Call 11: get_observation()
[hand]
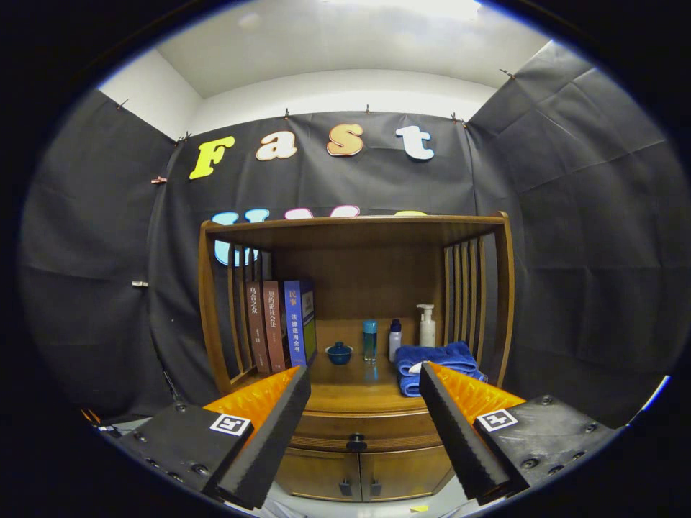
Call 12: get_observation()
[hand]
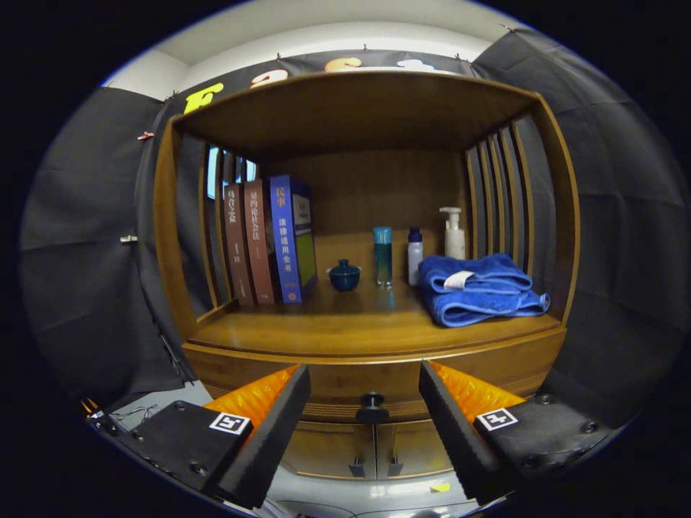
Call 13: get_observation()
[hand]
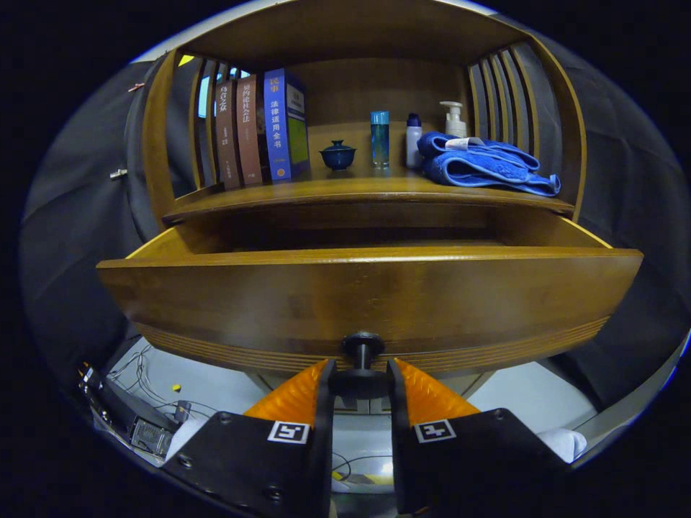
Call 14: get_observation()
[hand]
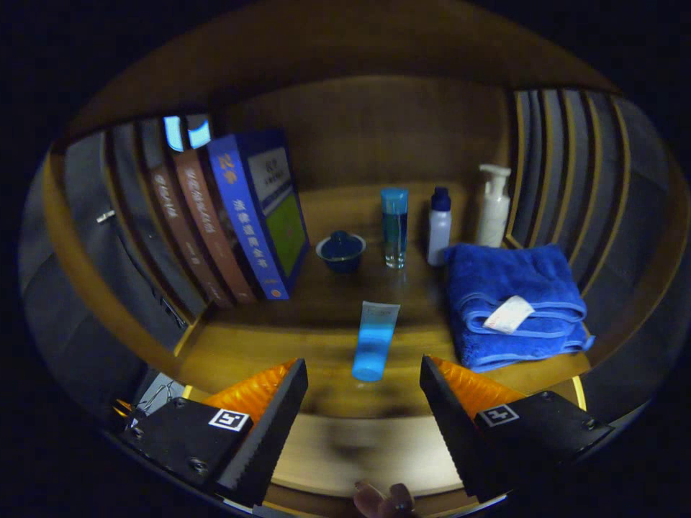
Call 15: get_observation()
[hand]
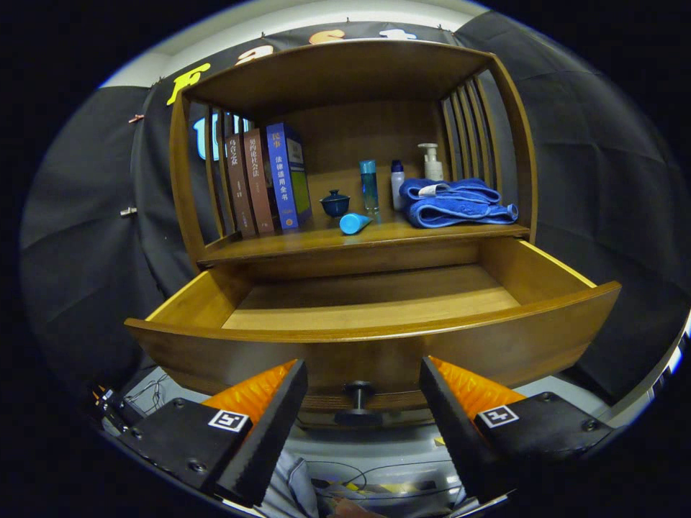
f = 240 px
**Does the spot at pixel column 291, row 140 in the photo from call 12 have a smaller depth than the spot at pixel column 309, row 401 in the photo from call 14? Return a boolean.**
false

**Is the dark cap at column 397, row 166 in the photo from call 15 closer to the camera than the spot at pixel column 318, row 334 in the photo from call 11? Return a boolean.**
true

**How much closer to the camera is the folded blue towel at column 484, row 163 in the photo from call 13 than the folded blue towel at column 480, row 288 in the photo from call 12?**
5.1 cm

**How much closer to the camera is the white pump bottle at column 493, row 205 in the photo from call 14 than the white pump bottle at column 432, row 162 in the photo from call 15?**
19.5 cm

